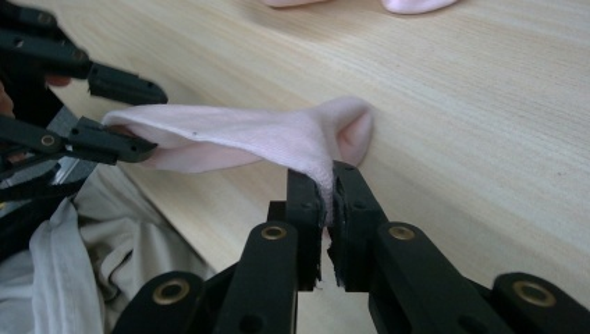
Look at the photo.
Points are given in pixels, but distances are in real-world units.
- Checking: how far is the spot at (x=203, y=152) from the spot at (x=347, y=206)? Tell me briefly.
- Close to 0.117 meters.
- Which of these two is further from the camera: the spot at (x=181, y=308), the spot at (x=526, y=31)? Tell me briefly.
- The spot at (x=526, y=31) is more distant.
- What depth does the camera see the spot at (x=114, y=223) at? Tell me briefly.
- It's 0.256 meters away.
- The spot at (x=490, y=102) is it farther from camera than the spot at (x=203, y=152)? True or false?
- false
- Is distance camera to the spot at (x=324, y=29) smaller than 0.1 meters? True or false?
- false
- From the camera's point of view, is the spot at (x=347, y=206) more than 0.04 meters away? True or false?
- true
